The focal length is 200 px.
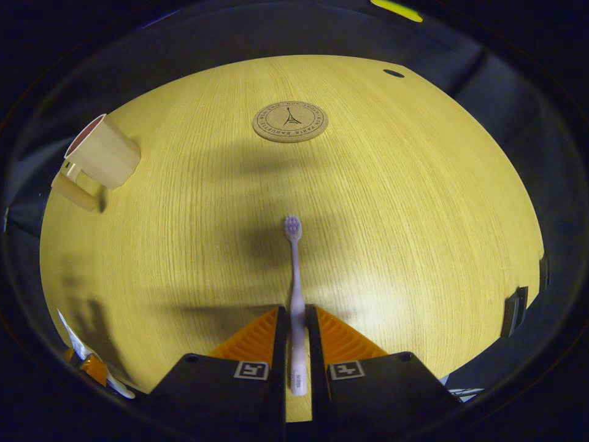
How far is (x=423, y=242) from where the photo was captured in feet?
0.514

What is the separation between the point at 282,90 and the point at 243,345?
347mm

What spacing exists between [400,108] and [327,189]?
22.4 cm

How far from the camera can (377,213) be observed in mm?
168

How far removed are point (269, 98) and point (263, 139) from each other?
104 millimetres

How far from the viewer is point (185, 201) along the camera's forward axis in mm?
175

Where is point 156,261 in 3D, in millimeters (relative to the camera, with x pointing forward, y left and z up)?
(153, 133, -44)

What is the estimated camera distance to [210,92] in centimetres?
25.5

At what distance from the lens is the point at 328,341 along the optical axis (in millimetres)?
92

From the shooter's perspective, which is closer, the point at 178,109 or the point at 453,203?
the point at 453,203

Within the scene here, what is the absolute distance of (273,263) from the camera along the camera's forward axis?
15.4 centimetres

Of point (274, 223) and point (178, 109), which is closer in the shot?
point (274, 223)

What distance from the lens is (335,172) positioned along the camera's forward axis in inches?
7.20

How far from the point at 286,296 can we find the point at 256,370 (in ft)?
0.277

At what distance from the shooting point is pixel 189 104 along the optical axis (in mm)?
249

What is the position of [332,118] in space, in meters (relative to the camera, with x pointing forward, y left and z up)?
(0.214, -0.049, 0.147)

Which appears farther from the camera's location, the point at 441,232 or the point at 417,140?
the point at 417,140
